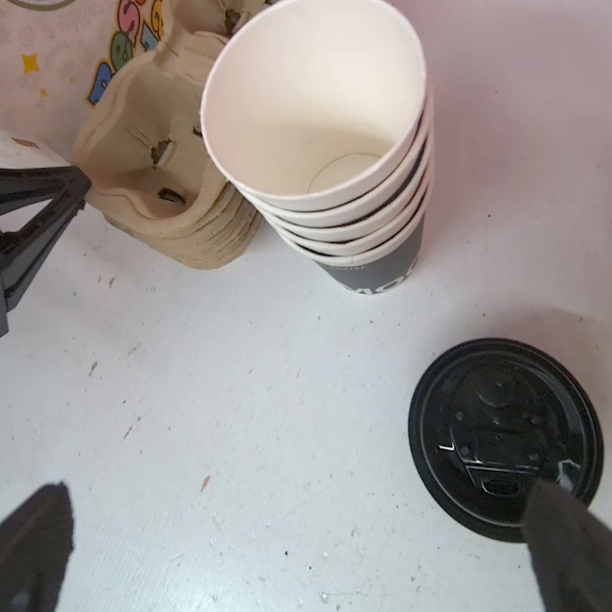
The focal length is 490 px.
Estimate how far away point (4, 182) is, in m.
0.266
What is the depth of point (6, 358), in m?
0.404
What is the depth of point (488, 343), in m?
0.269
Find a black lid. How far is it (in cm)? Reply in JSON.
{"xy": [503, 419], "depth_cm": 26.5}
